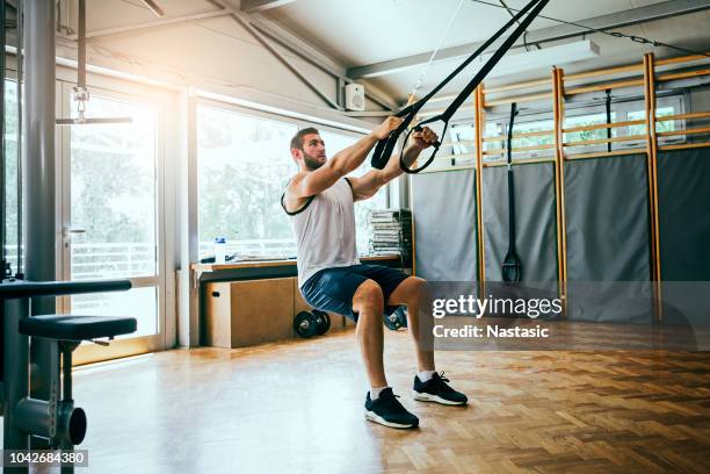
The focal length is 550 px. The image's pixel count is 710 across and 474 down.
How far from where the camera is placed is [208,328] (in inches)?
188

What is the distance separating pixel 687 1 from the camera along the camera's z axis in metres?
5.06

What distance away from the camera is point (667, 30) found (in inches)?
219

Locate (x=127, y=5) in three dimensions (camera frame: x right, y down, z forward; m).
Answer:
(-1.74, -1.77, 4.18)

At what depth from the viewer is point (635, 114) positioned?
623cm

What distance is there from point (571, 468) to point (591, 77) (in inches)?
191

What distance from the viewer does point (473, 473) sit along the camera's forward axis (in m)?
1.92

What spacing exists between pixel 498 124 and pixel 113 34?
460cm

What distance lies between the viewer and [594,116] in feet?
21.3

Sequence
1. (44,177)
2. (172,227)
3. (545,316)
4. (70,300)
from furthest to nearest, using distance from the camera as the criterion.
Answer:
(545,316) → (172,227) → (70,300) → (44,177)

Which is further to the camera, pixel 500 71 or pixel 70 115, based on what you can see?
pixel 500 71

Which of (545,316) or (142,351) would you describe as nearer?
(142,351)

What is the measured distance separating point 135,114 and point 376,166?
294cm

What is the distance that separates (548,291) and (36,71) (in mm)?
4950

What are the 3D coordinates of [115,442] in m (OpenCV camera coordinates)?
(-1.02, 0.88, 2.34)

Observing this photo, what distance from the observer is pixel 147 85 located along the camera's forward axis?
15.0 ft

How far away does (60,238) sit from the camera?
399 centimetres

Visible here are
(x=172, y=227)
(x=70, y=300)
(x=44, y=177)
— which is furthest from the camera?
(x=172, y=227)

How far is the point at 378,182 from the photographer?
3.03 metres

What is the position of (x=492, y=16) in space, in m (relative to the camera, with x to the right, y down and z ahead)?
(1.37, -2.19, 5.46)

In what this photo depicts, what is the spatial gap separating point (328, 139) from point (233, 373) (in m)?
3.89

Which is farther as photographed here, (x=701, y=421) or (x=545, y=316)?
(x=545, y=316)

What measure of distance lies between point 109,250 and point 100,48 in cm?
153
